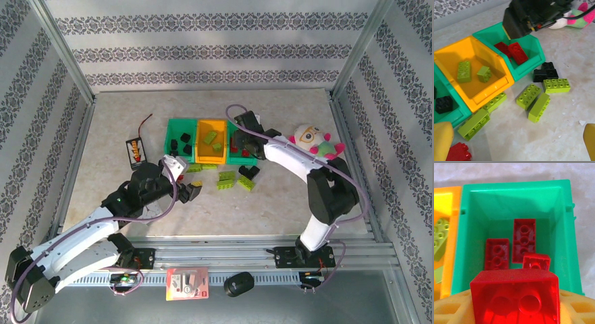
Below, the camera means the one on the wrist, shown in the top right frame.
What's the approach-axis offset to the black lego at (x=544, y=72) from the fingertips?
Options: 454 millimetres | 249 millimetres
249 millimetres
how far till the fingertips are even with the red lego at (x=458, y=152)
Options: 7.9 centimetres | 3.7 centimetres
7.9 centimetres
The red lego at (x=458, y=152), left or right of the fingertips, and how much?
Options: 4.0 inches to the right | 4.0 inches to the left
4.0 inches to the left
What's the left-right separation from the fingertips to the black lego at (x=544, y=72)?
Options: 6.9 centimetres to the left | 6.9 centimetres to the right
6.9 centimetres to the right
